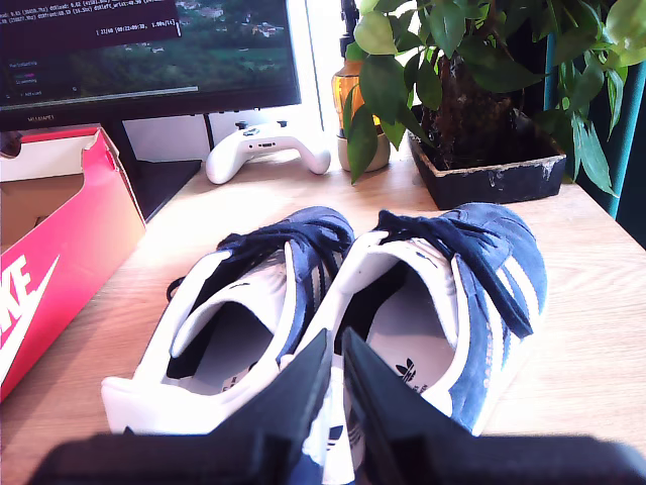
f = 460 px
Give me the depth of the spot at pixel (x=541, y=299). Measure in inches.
Approx. 10.9 in
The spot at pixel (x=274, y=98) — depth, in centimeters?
Approx. 44.2 cm
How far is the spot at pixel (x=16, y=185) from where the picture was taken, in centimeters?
Approx. 47.0 cm
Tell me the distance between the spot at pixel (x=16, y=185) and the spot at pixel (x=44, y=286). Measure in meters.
Approx. 0.206 m
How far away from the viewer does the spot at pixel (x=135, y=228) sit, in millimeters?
Approx. 447 mm
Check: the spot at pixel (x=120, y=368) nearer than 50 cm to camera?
Yes
